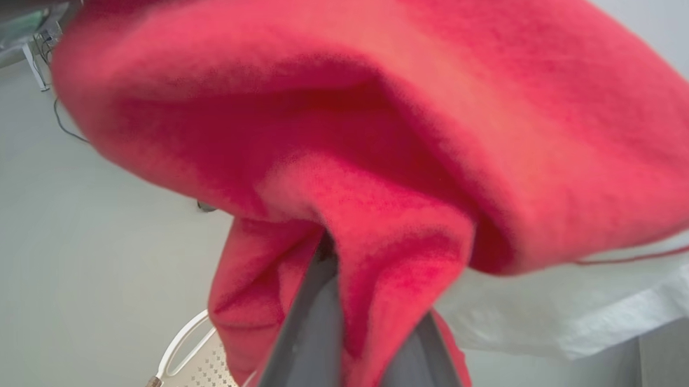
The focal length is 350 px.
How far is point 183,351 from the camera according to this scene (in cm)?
43.4

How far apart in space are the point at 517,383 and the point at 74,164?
4.272 feet

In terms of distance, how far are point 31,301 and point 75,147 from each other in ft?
2.18

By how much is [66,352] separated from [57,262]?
0.26m

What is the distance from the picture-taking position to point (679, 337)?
1.078 ft

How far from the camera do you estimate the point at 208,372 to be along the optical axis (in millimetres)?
470

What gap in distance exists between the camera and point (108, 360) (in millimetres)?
585

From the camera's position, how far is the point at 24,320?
0.66m

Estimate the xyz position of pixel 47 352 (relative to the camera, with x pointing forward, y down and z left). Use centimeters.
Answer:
(60.5, 28.1, 52.4)

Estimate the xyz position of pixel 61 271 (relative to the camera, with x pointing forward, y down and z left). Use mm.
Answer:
(750, 168, 610)

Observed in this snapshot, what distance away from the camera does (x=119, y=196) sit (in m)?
0.94

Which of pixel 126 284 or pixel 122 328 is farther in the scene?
pixel 126 284

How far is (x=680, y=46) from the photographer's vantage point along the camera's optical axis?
408 mm

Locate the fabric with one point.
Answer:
(408, 152)

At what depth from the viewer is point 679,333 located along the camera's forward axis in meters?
0.33

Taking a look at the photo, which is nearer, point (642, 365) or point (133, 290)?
point (642, 365)

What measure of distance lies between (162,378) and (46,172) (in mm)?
1004

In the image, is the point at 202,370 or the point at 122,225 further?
the point at 122,225
